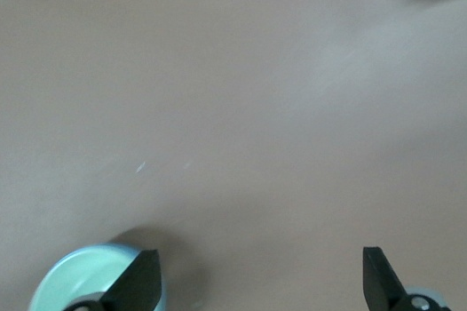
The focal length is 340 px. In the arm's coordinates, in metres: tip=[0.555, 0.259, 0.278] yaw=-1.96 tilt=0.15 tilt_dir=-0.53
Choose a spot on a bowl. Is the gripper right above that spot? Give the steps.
Bowl: at (75, 283)
Where the gripper would land: (270, 184)
Error right in the picture ≈ -0.223 m
Error up in the picture ≈ -0.104 m
Picture right, in the arm's axes = (cos(yaw), sin(yaw)) = (cos(-1.96), sin(-1.96)) = (-0.379, -0.925)
Picture up, in the arm's axes = (-sin(yaw), cos(yaw)) = (0.925, -0.379)
Move = error right · picture right + error up · picture up = -0.223 · (-0.379, -0.925) + (-0.104) · (0.925, -0.379) = (-0.012, 0.246) m
New position = tip + move = (0.555, 0.259) + (-0.012, 0.246) = (0.543, 0.505) m
Length of the move = √((-0.012)² + 0.246²) = 0.246 m
Lined up (within 0.02 m)? 0.246 ≥ 0.02, so no
